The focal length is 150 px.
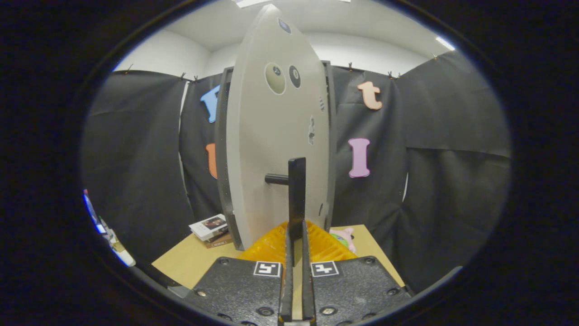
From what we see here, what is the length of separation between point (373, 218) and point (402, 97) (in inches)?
46.23

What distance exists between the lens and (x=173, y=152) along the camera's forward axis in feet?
2.985

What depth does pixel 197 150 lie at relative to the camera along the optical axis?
1011mm

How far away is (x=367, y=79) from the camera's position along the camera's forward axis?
88.3 cm

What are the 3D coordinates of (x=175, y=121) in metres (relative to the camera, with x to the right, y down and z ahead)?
(-1.020, -0.464, 0.898)

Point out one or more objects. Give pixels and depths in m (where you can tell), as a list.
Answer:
- single short post (276, 179)
- tabletop (190, 260): 0.451 m

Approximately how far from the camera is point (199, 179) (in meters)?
1.031

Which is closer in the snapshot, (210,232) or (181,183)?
(210,232)

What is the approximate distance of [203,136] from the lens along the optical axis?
100.4 centimetres

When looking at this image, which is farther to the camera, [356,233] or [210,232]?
[356,233]

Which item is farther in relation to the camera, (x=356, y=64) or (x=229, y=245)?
(x=356, y=64)

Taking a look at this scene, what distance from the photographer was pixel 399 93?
0.846m

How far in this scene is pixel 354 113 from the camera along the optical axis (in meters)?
0.929

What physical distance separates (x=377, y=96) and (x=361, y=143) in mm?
491

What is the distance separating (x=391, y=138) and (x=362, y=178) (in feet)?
1.388

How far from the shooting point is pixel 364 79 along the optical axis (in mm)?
885

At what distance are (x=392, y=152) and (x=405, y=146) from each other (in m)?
0.149

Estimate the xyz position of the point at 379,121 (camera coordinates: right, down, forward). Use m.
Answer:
(0.624, -0.403, 0.912)
